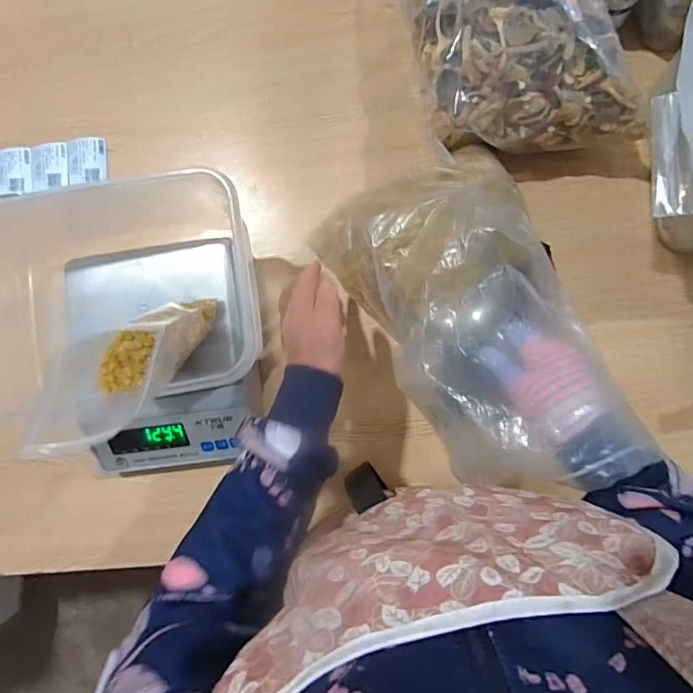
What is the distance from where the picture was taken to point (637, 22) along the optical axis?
19.77 inches

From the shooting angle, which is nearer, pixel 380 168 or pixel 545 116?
pixel 545 116

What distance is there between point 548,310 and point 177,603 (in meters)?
0.380

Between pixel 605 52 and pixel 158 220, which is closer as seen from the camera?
pixel 605 52

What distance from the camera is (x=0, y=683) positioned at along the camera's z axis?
139.7 cm

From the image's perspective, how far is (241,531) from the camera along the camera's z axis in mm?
331

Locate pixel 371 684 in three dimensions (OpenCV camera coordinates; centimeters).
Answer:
(1.0, 12.7, 18.3)

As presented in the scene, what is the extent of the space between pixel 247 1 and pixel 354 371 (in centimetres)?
49.8

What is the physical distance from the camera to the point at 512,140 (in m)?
0.474

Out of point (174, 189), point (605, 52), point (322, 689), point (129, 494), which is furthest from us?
point (129, 494)

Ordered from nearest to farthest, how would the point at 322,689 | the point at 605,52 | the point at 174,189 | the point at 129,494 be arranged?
the point at 322,689, the point at 605,52, the point at 174,189, the point at 129,494

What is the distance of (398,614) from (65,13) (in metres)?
0.767

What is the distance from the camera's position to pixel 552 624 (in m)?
0.196

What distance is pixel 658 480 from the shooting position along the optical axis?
0.340 metres

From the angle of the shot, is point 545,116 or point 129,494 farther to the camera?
point 129,494

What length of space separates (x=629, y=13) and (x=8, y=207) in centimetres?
71.3

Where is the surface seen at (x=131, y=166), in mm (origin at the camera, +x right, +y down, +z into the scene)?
(-267, -228, 557)

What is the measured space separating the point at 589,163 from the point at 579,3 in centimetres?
16.5

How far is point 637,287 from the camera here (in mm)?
503

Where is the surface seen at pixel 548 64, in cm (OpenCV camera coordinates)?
(20.4, -28.6, 43.0)

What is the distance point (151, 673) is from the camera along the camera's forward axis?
0.270 m

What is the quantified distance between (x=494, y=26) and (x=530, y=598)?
487 millimetres

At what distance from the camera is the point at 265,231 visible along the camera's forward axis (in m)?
0.550
